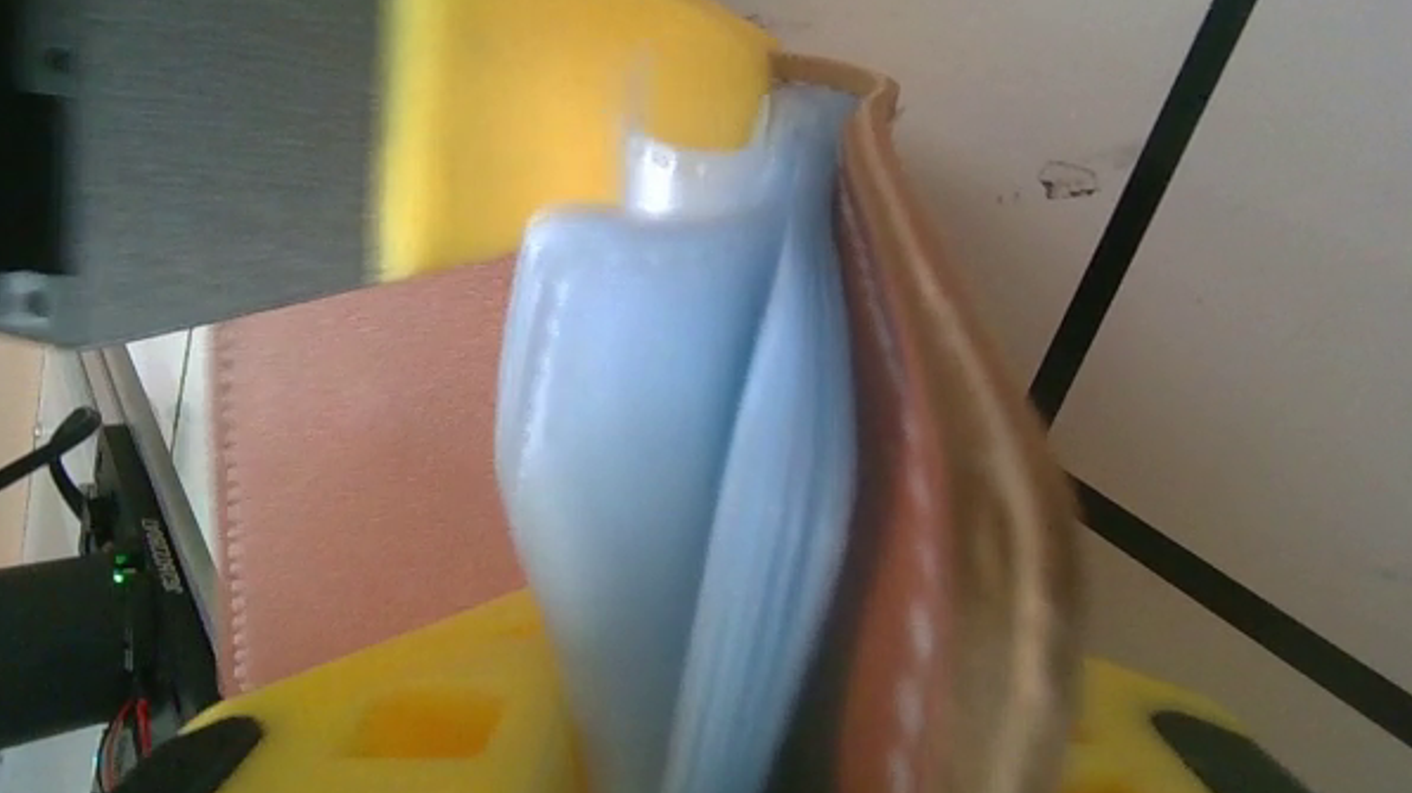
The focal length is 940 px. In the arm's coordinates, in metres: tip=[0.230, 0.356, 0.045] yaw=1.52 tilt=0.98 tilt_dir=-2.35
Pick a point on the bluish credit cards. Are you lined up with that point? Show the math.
Bluish credit cards: pixel (707, 479)
Where the gripper would land if it went straight down: (903, 572)
Gap right in the picture ≈ 0.020 m, after correcting for the viewing angle (in raw pixels, the point is left of the landing spot)
Gap up in the picture ≈ 0.017 m
Picture right, in the arm's axes = (cos(yaw), sin(yaw)) = (cos(1.52), sin(1.52)) = (0.051, 0.999)
Picture up, in the arm's axes = (-sin(yaw), cos(yaw)) = (-0.999, 0.051)
Move = gap right × picture right + gap up × picture up = 0.020 × (0.051, 0.999) + 0.017 × (-0.999, 0.051) = (-0.016, 0.021) m
Goal = tip + move = (0.230, 0.356) + (-0.016, 0.021) = (0.214, 0.377) m
Length of the move = √((-0.016)² + 0.021²) = 0.026 m
Lined up (within 0.02 m)? 0.026 ≥ 0.02, so no
